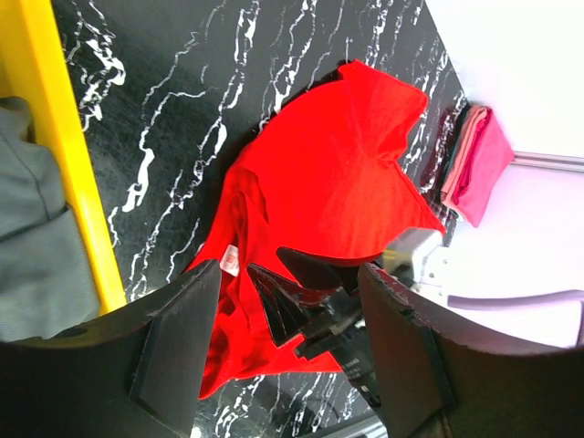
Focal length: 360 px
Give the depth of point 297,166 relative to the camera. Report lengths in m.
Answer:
~0.402 m
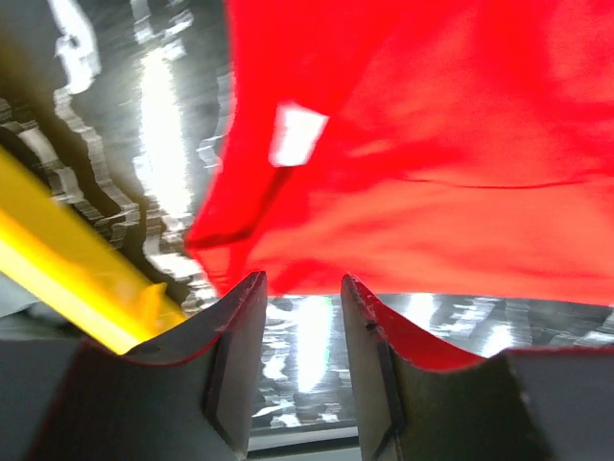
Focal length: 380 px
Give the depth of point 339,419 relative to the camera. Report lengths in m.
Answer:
~0.329 m
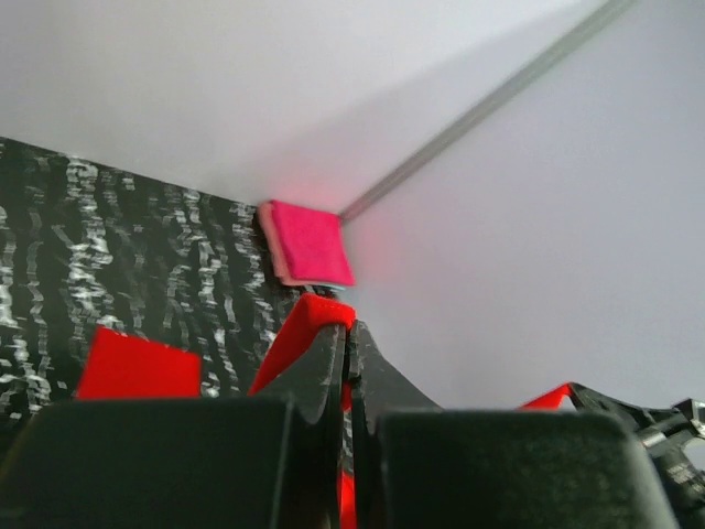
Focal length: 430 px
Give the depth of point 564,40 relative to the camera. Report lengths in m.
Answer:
~0.874 m
